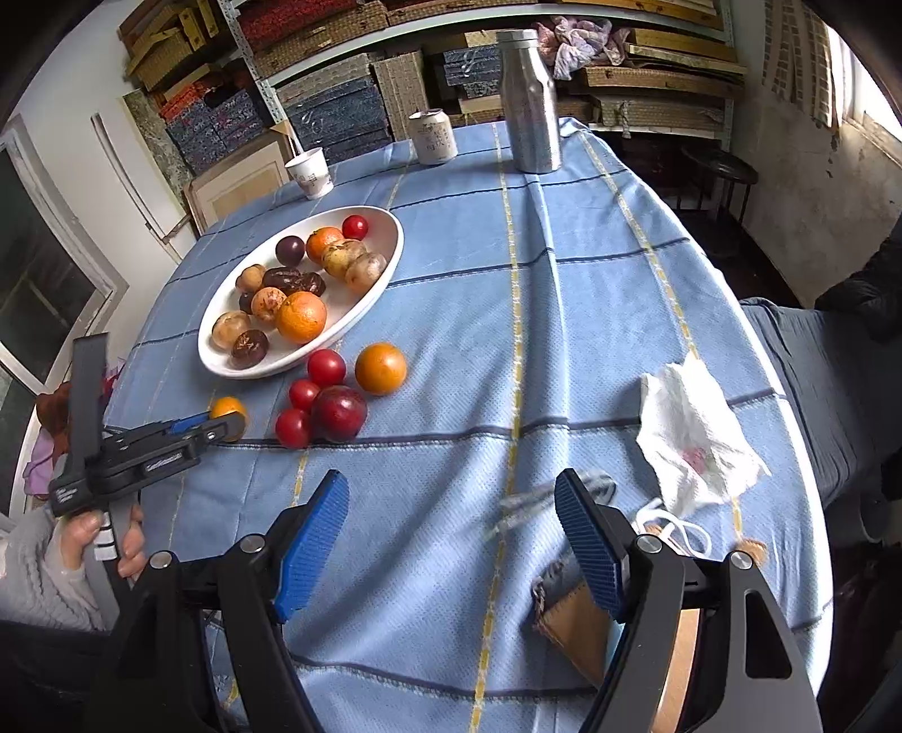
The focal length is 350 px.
<question>Should the camera swing left or right to bring the large orange fruit at (302,314) toward the centre of the view?</question>
<answer>Left</answer>
<question>Leaving out the nearer of the white tissue at (699,454) and the large orange fruit at (302,314) to the camera, is the large orange fruit at (302,314) the one left?</question>
<answer>Yes</answer>
<question>Along the image's horizontal, which way should someone push the small orange fruit at (380,370) to move it toward the white tissue at (699,454), left or right?</question>
<answer>Right</answer>
<question>If a cover slid in from the right edge of the image, would the white tissue at (699,454) be hidden after or before the small orange fruit at (380,370)?</question>
<answer>Before</answer>
<question>With fake shallow focus locked on the nearest part of the scene, which of the large orange fruit at (302,314) or the white tissue at (699,454) would look softer?</question>
<answer>The large orange fruit</answer>
